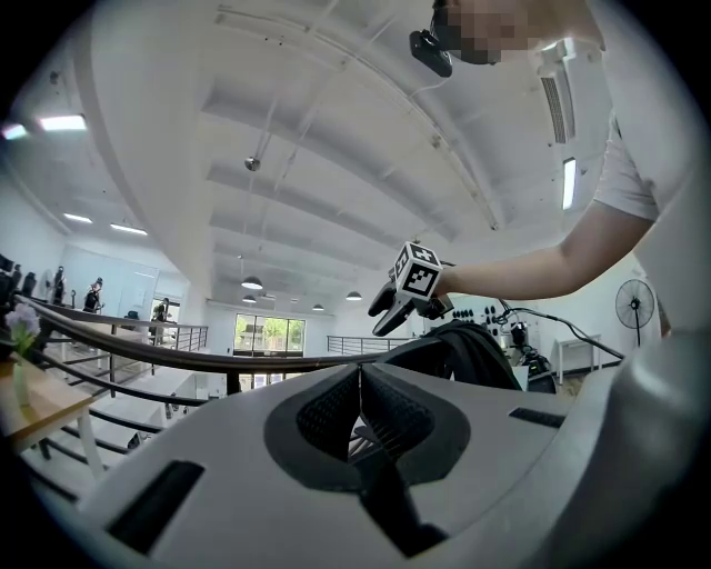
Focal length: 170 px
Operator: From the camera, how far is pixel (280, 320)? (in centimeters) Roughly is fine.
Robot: 702
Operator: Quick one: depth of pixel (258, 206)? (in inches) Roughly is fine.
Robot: 125
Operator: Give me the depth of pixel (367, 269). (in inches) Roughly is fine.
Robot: 251
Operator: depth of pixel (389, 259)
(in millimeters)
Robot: 5761
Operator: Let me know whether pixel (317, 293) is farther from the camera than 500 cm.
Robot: Yes.
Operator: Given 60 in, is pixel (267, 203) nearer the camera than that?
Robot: No.
